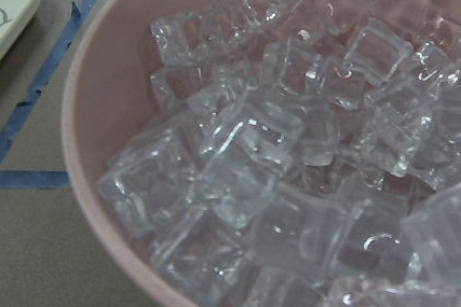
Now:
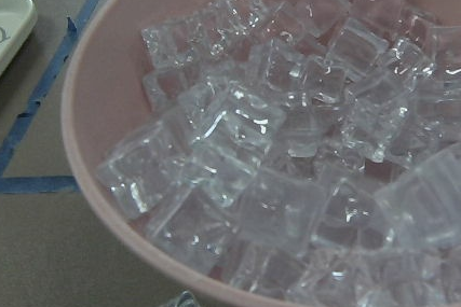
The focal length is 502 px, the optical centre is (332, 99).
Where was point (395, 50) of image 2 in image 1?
[419, 54]
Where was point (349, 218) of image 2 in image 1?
[370, 241]
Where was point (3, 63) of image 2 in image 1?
[4, 47]
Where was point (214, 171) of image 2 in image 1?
[227, 190]
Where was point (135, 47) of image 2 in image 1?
[143, 42]
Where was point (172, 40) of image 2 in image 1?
[183, 35]
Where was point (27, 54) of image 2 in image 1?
[29, 39]
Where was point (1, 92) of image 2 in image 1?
[0, 78]
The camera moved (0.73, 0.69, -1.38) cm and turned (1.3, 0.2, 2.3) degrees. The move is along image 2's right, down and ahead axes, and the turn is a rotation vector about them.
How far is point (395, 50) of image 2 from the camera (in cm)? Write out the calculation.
In image 1: (419, 54)
Lens distortion: small
Without the rotation = (419, 54) rotated by (-1.3, -0.2, -2.3) degrees = (415, 62)
Shift in x = 415 − 395 = 20 px
Pixels from centre = 415 − 332 = 83 px
Depth = (focal length × move right − pixels from centre × move ahead) / shift = (502 × 0.73 − 83 × (-1.38)) / 20 = (366.46 − (-114.54)) / 20 = 481 / 20 = 24.1 cm
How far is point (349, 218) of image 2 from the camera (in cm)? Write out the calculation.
In image 1: (370, 241)
Lens distortion: small
Without the rotation = (370, 241) rotated by (-1.3, -0.2, -2.3) degrees = (374, 252)
Shift in y = 252 − 218 = 34 px
Pixels from centre = 252 − 99 = 153 px
Depth = (focal length × move down − pixels from centre × move ahead) / shift = (502 × 0.69 − 153 × (-1.38)) / 34 = (346.38 − (-211.14)) / 34 = 557.52 / 34 = 16.4 cm
